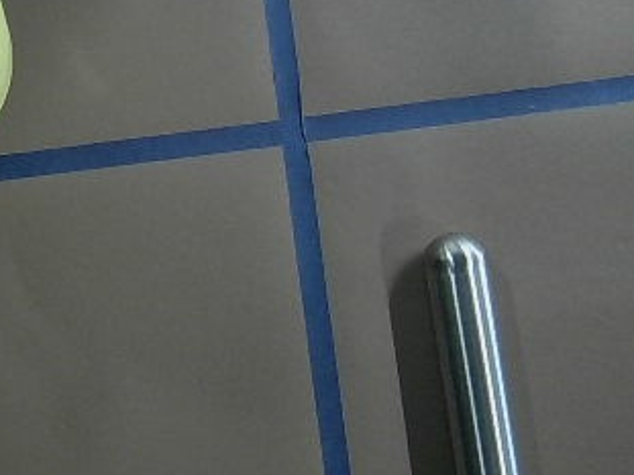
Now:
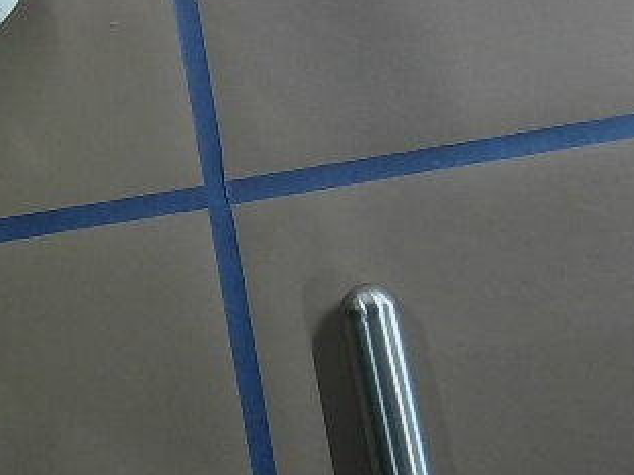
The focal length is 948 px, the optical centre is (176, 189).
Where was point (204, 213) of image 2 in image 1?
[278, 150]
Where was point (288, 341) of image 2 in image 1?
[363, 292]
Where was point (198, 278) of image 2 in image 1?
[269, 220]
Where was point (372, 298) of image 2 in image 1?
[459, 249]
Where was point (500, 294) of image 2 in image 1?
[594, 250]
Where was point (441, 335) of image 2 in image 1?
[528, 291]
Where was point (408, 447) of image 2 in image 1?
[492, 409]
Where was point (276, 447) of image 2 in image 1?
[346, 404]
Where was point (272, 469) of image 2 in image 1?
[340, 428]
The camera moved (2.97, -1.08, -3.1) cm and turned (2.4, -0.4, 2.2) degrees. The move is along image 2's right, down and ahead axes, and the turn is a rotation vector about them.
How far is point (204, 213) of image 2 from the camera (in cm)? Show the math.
Match in image 1: (278, 150)
Lens distortion: small
With the camera's turn undone = (278, 150) rotated by (-2.4, 0.4, -2.2) degrees = (284, 186)
Shift in x = 284 - 204 = 80 px
Pixels from centre = 284 - 176 = 108 px
Depth = (focal length * move right - pixels from centre * move ahead) / shift = (948 * 2.97 - 108 * (-3.1)) / 80 = (2815.56 - (-334.8)) / 80 = 3150.36 / 80 = 39.4 cm
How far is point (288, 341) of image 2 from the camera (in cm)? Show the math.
Match in image 1: (363, 292)
Lens distortion: small
With the camera's turn undone = (363, 292) rotated by (-2.4, 0.4, -2.2) degrees = (376, 325)
Shift in x = 376 - 288 = 88 px
Pixels from centre = 376 - 176 = 200 px
Depth = (focal length * move right - pixels from centre * move ahead) / shift = (948 * 2.97 - 200 * (-3.1)) / 88 = (2815.56 - (-620)) / 88 = 3435.56 / 88 = 39.0 cm
